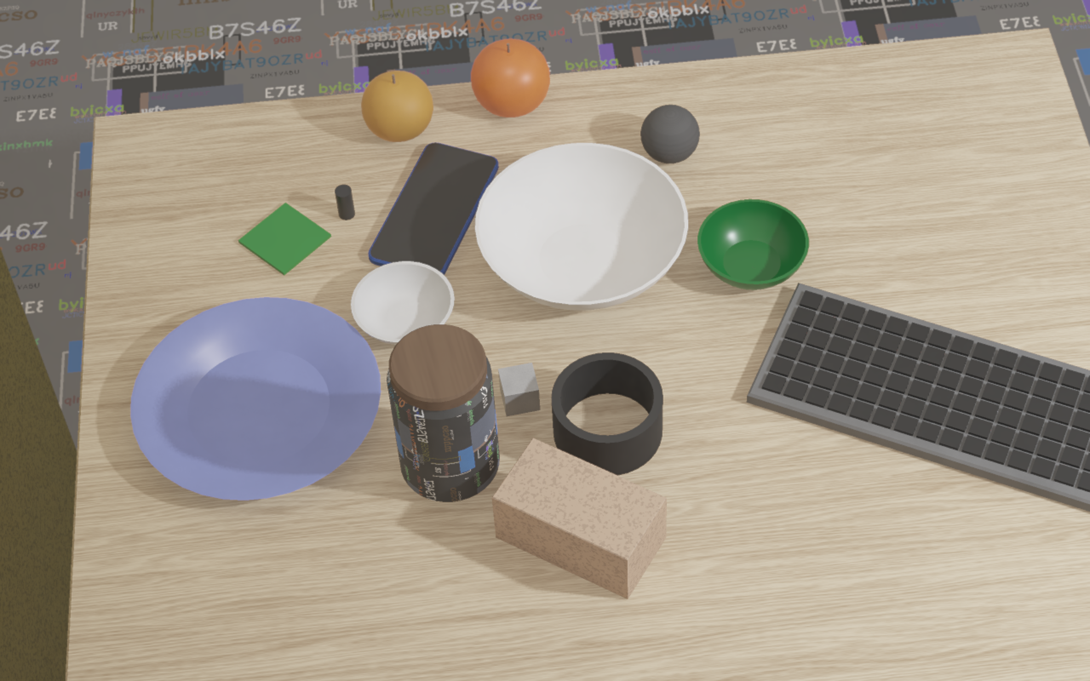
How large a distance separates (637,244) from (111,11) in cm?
139.3

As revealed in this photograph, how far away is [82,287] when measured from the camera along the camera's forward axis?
8.787ft

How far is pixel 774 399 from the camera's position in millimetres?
1730

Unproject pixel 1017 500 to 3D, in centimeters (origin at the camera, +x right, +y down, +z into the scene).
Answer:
(38.0, 12.8, 167.9)

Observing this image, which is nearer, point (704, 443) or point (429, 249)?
point (704, 443)

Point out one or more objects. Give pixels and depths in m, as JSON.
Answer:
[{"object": "keyboard", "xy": [931, 393], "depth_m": 1.728}, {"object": "tile", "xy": [284, 238], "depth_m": 1.870}]

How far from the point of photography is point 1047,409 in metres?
1.711

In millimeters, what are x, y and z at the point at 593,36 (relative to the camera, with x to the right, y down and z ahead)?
(67, -426, 2923)

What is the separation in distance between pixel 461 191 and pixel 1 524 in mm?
562

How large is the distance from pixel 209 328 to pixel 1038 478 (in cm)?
70.6

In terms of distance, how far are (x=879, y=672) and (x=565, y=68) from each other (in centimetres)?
146.0

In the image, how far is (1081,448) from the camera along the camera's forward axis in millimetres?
1688

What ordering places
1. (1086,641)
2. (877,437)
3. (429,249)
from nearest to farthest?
(1086,641) < (877,437) < (429,249)

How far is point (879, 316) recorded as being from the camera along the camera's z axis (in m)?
1.776

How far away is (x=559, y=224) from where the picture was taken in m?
1.867

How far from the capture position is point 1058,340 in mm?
1774

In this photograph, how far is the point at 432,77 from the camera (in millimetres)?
2886

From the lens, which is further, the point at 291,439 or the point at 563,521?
the point at 291,439
